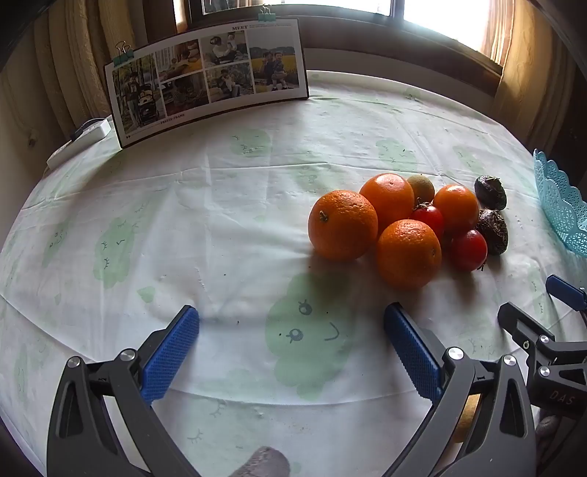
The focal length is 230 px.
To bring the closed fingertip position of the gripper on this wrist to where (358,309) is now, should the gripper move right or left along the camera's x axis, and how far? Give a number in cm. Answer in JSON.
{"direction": "right", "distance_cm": 3.6}

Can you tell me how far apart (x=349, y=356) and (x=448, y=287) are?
0.079 metres

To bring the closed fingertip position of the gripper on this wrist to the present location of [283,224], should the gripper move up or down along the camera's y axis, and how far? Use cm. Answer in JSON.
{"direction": "up", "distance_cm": 4.7}

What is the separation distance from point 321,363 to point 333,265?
56 mm

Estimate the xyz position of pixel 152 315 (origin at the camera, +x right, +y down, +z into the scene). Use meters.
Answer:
(-0.081, 0.043, 0.110)

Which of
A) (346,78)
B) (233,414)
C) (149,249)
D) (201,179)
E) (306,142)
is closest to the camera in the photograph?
(233,414)

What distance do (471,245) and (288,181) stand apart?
14.3 cm

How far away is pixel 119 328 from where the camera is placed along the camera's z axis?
0.103 metres

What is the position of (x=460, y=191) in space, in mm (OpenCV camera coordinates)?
(119, -36, 122)

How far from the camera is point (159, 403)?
0.265ft

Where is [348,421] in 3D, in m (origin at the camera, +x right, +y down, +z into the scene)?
(0.027, 0.085, 0.079)

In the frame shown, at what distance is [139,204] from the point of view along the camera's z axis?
16.7 centimetres

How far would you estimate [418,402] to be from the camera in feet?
0.262

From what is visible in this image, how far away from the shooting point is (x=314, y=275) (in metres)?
0.125

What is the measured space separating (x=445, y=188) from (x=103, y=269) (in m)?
0.260

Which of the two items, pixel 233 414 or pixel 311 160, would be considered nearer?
pixel 233 414

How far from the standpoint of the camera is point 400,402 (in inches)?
3.22

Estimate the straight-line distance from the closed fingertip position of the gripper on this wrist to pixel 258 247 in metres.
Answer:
0.038

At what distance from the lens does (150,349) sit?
0.223 ft

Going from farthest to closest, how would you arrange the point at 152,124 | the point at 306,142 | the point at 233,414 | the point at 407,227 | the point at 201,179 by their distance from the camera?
1. the point at 152,124
2. the point at 306,142
3. the point at 201,179
4. the point at 407,227
5. the point at 233,414

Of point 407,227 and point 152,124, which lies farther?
point 152,124

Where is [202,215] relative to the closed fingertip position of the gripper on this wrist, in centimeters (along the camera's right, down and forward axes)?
(-6.3, -5.4, 2.4)

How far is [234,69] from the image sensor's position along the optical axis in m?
0.240

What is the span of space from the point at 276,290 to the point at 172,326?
58 mm

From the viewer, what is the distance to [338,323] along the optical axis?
10.9cm

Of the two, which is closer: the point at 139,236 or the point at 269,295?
the point at 269,295

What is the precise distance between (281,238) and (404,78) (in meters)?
0.770
